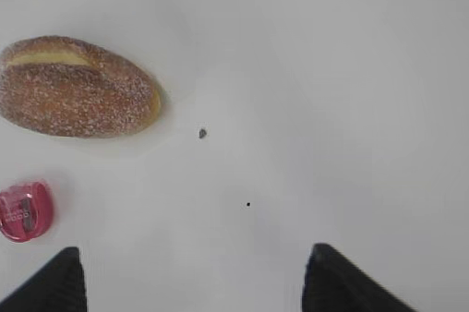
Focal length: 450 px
(1) Would a person facing the camera need to reach to their left to get the pink sharpener?
Solution: No.
(2) If the gripper moved a little to the left in this view, would it get closer to the pink sharpener?
Solution: Yes.
